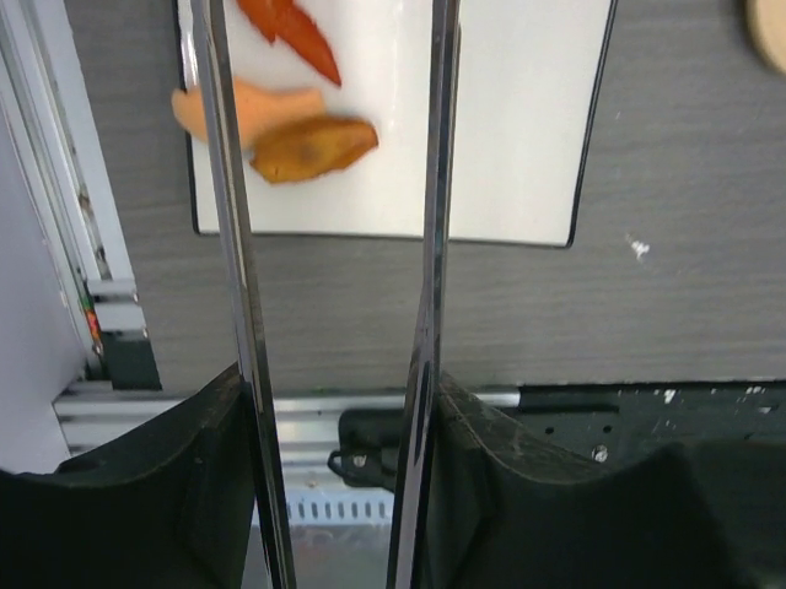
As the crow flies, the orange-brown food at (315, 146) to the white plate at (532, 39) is 12.1 centimeters.
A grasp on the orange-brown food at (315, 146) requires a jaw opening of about 2.9 centimeters.
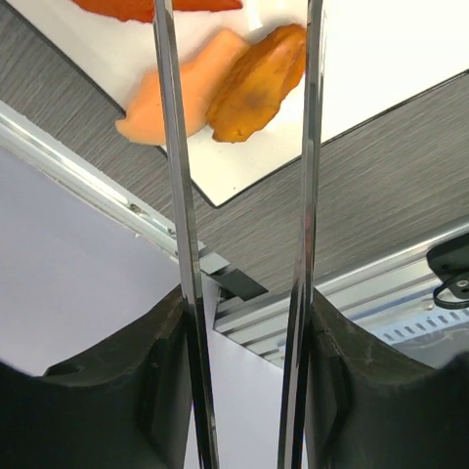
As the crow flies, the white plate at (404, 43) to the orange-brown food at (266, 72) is 6.4 centimeters.
